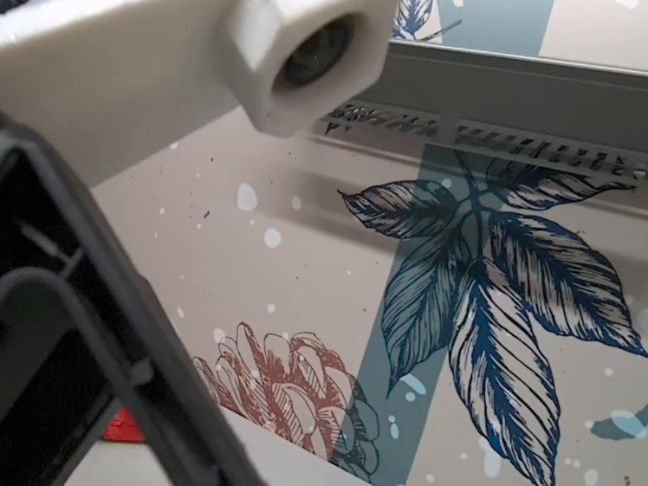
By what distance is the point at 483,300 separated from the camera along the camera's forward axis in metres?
0.65

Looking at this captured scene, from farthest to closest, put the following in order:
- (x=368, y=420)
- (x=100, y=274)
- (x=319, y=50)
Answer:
(x=368, y=420) → (x=319, y=50) → (x=100, y=274)

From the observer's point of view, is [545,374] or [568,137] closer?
[568,137]

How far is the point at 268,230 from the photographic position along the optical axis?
744 millimetres

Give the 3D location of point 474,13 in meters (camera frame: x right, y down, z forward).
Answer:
(0.143, -0.215, 0.668)

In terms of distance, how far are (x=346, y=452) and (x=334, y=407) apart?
5.1 centimetres

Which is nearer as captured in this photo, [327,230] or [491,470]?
[491,470]

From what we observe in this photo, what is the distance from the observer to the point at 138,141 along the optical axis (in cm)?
12.2

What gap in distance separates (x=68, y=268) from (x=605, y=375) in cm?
63.0

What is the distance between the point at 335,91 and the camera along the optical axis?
0.12m

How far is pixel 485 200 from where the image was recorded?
2.163 feet

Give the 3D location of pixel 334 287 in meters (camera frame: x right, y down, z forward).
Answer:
(0.007, 0.051, 0.711)

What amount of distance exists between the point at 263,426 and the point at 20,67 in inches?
27.05

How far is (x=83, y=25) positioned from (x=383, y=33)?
0.185 feet

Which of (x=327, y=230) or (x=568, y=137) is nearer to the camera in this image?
(x=568, y=137)

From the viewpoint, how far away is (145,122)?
0.12 meters

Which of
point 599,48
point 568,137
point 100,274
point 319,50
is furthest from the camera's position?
point 599,48

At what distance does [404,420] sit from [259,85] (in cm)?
61.0

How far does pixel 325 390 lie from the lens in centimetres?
70.8

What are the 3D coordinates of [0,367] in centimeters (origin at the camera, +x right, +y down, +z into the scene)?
(-4.1, 1.5, 6.7)

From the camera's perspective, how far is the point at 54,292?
0.07 m

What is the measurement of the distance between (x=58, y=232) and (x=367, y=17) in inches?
2.81

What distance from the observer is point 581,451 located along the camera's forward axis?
0.62 metres
